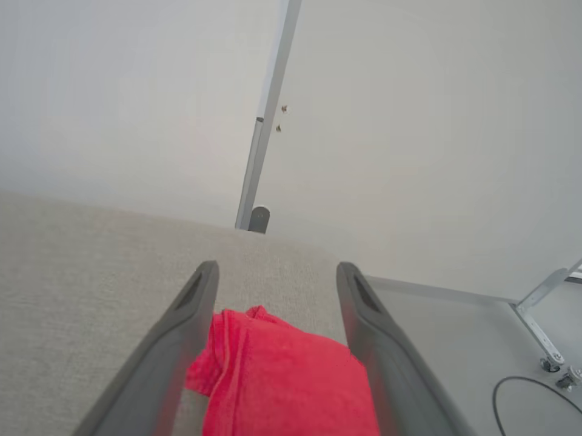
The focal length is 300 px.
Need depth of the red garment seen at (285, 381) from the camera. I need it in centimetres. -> ~22.7 cm
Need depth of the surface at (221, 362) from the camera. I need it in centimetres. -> ~22.6 cm
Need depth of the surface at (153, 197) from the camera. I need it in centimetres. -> ~56.9 cm
